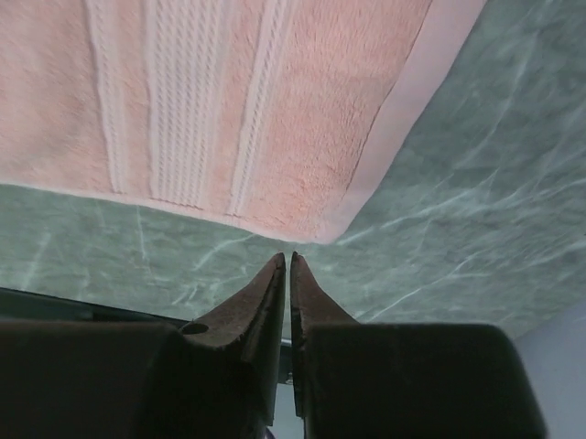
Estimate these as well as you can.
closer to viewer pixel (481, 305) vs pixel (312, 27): Pixel (312, 27)
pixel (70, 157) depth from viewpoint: 18.4 cm
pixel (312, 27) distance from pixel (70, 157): 13.8 cm
